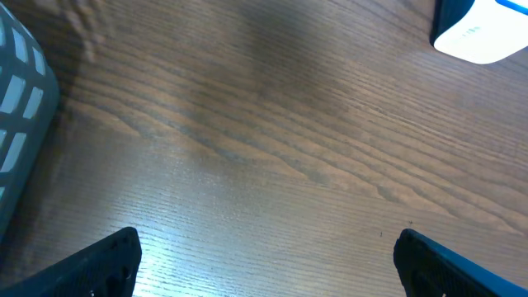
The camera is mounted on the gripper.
Query: Figure out whether the white barcode scanner at pixel (479,34) lies left or right of the hand.
Result: right
Query: Measure how far the white barcode scanner at pixel (479,34) sits above or below the gripper's centerline in the wrist view. Use mm. A rough figure will do.
Result: 58 up
Query: What is the projected distance from the fingertips to the white barcode scanner at pixel (479,34) along the approach direction? Use mm. A rough figure will do. Digits only.
Result: 233
